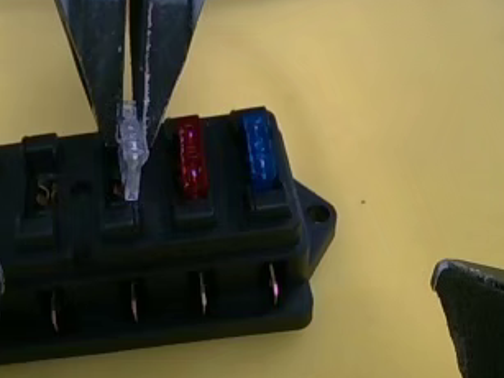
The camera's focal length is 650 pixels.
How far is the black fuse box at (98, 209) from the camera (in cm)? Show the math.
Actual span ≈ 4.8 cm
Edges: (89, 133), (115, 348)
Span in the image = √((115 - 89)² + (348 - 133)²) = 217 px
Depth = focal length · actual span / span in the image = 650 · 4.8 / 217 = 14.4 cm
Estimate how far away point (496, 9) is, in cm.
19.9
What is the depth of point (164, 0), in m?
0.12
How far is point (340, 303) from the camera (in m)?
0.15
